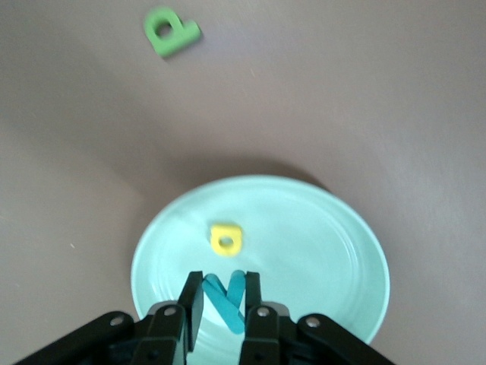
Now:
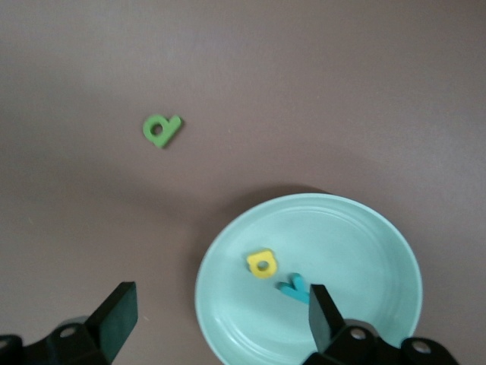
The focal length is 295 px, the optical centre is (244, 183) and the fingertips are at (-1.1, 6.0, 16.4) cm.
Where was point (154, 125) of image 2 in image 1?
[161, 23]
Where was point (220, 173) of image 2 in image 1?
[220, 119]
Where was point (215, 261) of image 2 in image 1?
[174, 218]
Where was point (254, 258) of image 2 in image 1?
[219, 231]
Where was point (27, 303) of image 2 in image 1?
out of view
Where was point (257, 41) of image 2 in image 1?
out of view
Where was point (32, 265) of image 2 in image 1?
out of view
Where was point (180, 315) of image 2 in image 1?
[113, 257]
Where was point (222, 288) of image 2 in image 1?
[171, 248]
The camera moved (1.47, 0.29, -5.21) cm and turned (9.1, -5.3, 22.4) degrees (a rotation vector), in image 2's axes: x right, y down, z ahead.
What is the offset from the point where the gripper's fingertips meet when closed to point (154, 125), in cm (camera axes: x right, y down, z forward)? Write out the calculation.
In image 1: (161, 23)
Lens distortion: small
With the camera's turn undone = (161, 23) rotated by (-9.1, 5.3, -22.4) degrees = (152, 116)
Shift in y = 116 − 125 = -9 px, too small to triangulate
Estimated depth ≈ 25.8 cm
Right of the camera = (x − centre x) × depth ÷ focal length = (154 − 244) × 25.8 ÷ 295 = -7.9 cm
Down from the camera = (y − centre y) × depth ÷ focal length = (125 − 183) × 25.8 ÷ 295 = -5.1 cm
From the fingertips = (right, down, depth) − fingertips = (-7.9, -5.1, 25.8) − (-1.1, 6.0, 16.4) = (-6.8, -11.1, 9.4) cm
Is that point where the fingertips would close? no
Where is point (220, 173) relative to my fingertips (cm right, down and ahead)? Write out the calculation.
In image 1: (220, 119)
Lens distortion: small
With the camera's turn undone = (220, 119) rotated by (-9.1, 5.3, -22.4) degrees = (234, 174)
Shift in x = 234 − 220 = 14 px
Pixels from centre = 234 − 244 = -10 px
Depth = (focal length × move right − pixels from centre × move ahead) ÷ shift = (295 × 1.47 − (-10) × (-5.21)) ÷ 14 = (433.65 − 52.1) ÷ 14 = 381.55 ÷ 14 = 27.3 cm
Right of the camera = (x − centre x) × depth ÷ focal length = (220 − 244) × 27.3 ÷ 295 = -2.2 cm
Down from the camera = (y − centre y) × depth ÷ focal length = (173 − 183) × 27.3 ÷ 295 = -0.9 cm
From the fingertips = (right, down, depth) − fingertips = (-2.2, -0.9, 27.3) − (-1.1, 6.0, 16.4) = (-1.1, -6.9, 10.9) cm
Is that point where the fingertips would close? no
